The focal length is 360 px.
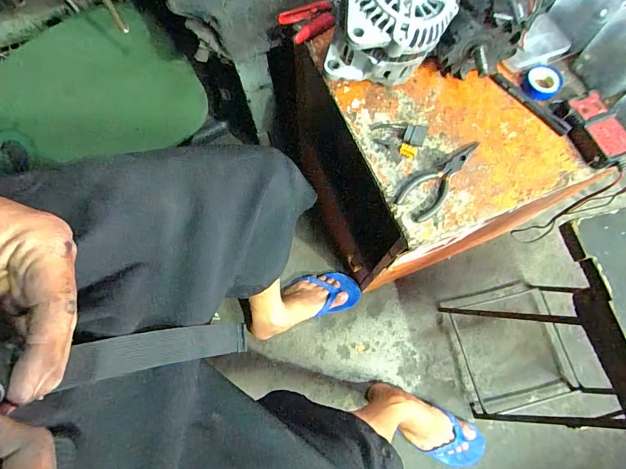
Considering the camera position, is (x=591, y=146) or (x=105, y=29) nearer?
(x=591, y=146)

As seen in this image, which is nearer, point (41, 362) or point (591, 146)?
point (41, 362)

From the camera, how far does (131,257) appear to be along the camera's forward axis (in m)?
0.36

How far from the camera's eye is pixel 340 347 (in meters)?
0.90

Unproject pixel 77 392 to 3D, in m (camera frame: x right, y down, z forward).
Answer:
(-0.205, 0.137, 0.309)

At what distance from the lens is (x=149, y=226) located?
0.38m

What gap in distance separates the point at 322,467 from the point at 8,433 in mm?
304

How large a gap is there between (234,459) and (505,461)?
799mm

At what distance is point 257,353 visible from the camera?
88.9 centimetres

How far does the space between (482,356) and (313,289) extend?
45.6cm

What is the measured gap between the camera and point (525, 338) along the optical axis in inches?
36.17

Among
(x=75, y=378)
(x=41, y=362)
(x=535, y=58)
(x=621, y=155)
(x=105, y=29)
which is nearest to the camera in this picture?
(x=41, y=362)

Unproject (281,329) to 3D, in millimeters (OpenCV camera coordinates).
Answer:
(-72, 219, 823)

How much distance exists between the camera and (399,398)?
765 mm

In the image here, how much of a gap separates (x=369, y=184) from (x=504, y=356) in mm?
555

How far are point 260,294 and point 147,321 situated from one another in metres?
0.36

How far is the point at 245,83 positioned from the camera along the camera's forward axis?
709mm

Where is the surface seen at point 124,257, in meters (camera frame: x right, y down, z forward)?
(-0.191, 0.023, 0.361)

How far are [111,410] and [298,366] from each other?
0.61 metres

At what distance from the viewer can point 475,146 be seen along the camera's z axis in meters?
0.50

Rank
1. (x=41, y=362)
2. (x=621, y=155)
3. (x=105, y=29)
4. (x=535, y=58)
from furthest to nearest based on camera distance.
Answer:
(x=105, y=29) > (x=535, y=58) > (x=621, y=155) > (x=41, y=362)

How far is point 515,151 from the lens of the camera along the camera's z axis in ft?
1.67

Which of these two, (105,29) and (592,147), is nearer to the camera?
(592,147)
